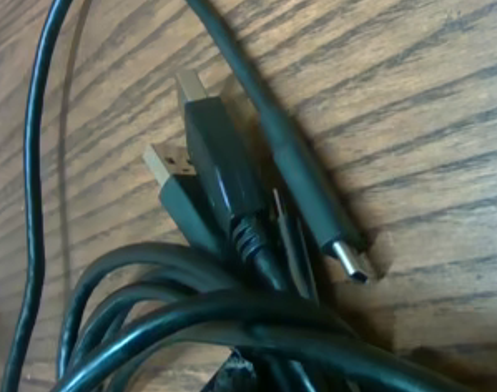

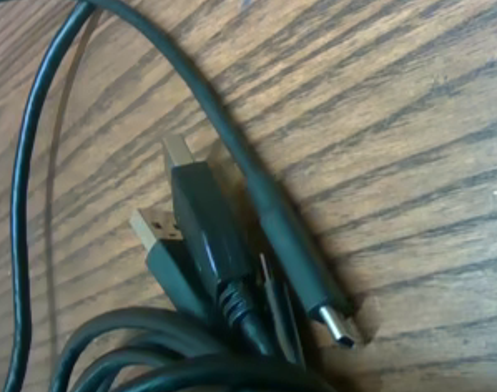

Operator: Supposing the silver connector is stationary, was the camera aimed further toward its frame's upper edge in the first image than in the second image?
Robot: No
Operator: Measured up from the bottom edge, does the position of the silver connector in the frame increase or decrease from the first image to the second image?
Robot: Decrease
